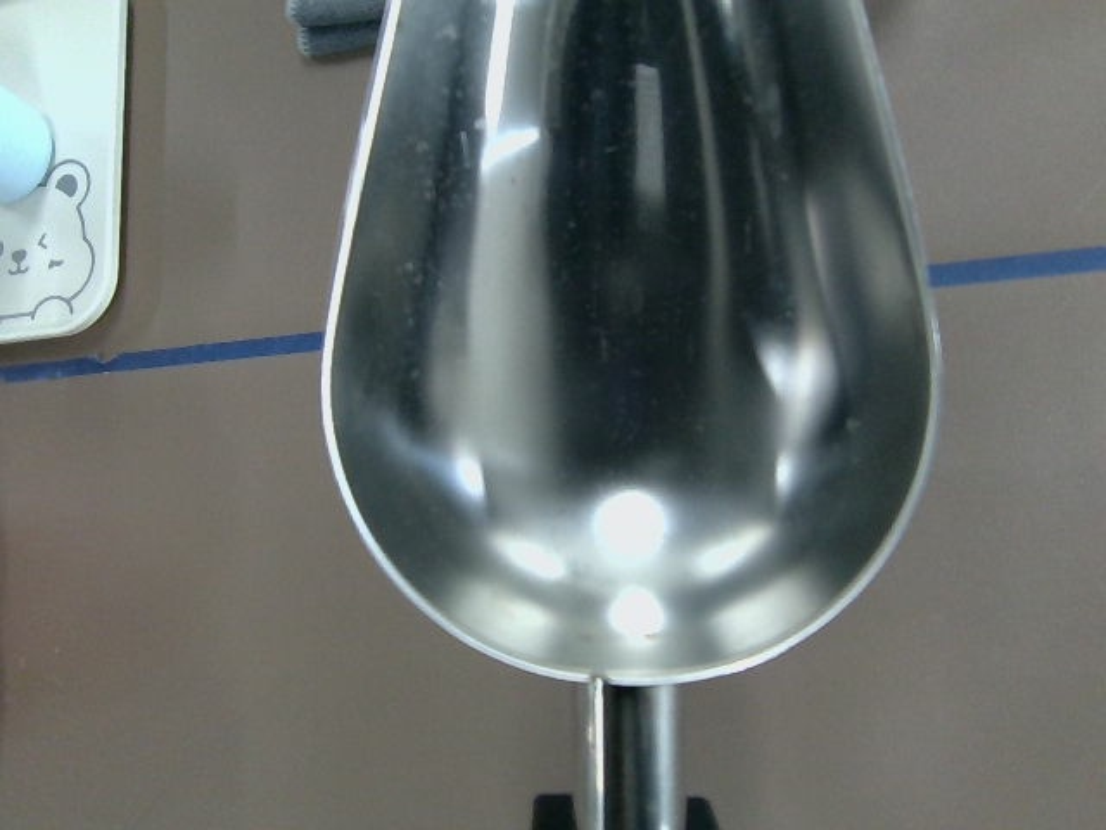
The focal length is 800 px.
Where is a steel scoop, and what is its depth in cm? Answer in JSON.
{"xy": [631, 358], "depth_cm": 15.9}
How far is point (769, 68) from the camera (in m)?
0.154
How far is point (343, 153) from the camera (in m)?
0.407
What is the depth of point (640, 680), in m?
0.124
